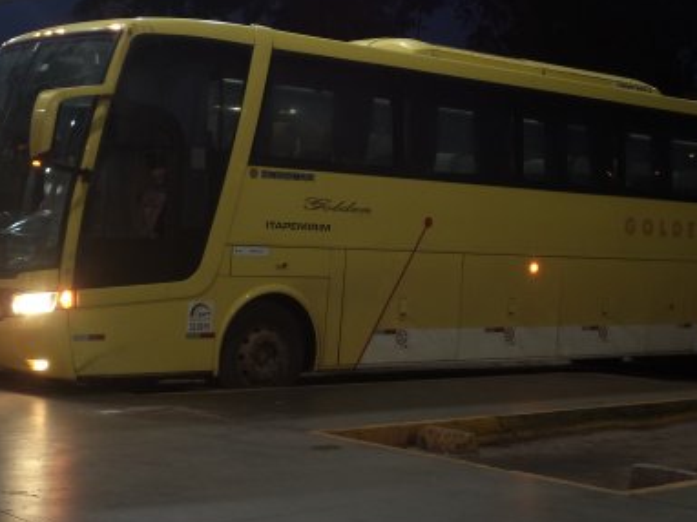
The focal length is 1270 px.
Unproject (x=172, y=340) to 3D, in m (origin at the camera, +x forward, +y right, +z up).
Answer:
(11.91, -1.65, -0.74)

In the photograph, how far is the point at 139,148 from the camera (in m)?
11.7

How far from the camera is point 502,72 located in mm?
15287

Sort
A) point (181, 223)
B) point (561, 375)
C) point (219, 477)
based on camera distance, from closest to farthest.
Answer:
1. point (219, 477)
2. point (181, 223)
3. point (561, 375)

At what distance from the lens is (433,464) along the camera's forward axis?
28.9 feet

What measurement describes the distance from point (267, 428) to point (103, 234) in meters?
2.53

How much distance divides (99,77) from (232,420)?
3.43m

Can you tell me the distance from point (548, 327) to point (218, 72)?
5692mm

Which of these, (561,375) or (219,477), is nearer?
(219,477)

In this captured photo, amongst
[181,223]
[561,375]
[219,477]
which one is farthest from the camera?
[561,375]

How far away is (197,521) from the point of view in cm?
706

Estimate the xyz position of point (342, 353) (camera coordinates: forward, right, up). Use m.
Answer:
(13.43, -0.07, -0.97)

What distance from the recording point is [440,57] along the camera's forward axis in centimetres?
1477

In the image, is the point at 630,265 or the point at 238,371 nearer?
the point at 238,371

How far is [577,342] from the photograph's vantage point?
16.1 m

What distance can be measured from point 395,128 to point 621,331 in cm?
478

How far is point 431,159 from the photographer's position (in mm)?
14244

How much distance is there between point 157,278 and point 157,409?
4.64 ft

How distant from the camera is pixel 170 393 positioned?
40.8 feet

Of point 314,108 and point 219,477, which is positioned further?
point 314,108

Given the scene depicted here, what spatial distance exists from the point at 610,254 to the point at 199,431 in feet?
26.3

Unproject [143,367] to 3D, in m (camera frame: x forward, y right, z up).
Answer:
(11.74, -1.89, -0.98)

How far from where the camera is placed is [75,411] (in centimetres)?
1076
